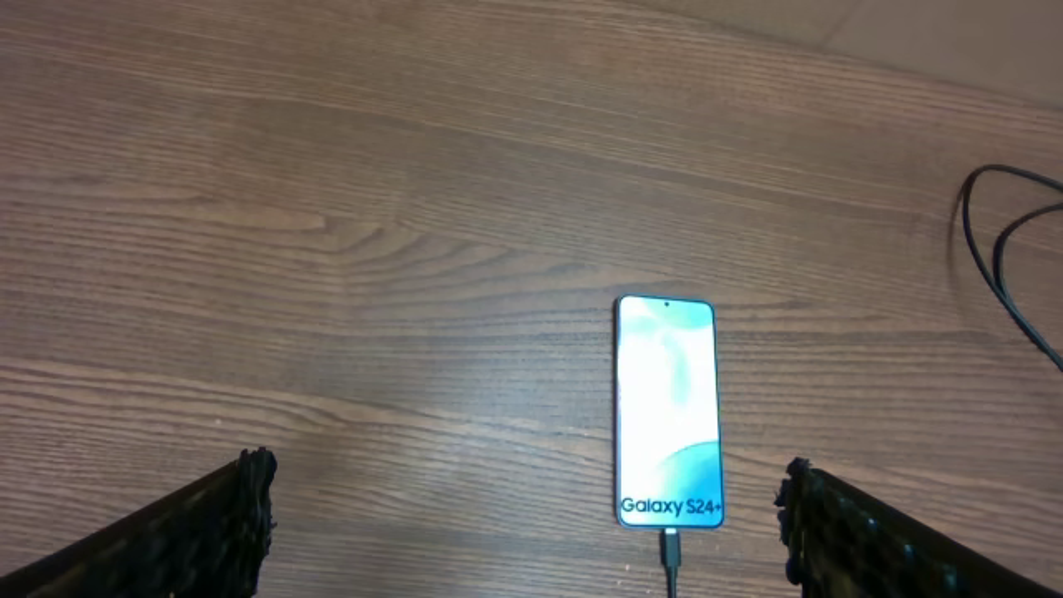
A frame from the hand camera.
<question>Not the length, the width: how wide is the phone at (670, 455)?
A. 5.1 inches
B. 2.9 inches
C. 9.1 inches</question>
<answer>B.</answer>
<question>Tell me how long the phone at (670, 455) is, end to end.
A. 2.8 inches
B. 6.2 inches</question>
<answer>B.</answer>
<question>Say the depth of the phone at (670, 455).
A. 6.9 inches
B. 30.0 inches
C. 14.4 inches</question>
<answer>C.</answer>
